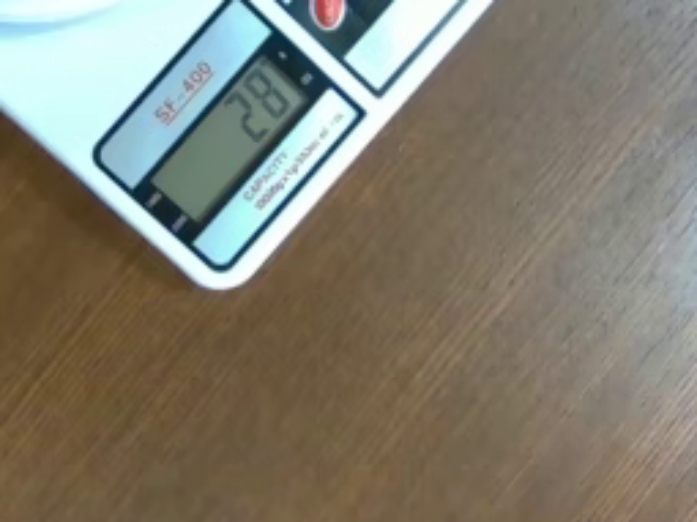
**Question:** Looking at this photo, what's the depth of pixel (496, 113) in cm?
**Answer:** 31.0

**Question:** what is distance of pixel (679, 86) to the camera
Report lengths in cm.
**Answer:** 32.5

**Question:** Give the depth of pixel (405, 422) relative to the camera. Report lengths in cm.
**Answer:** 30.2

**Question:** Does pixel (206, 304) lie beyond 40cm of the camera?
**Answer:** no

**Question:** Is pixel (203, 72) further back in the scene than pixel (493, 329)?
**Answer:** no

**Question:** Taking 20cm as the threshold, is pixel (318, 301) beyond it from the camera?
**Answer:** yes

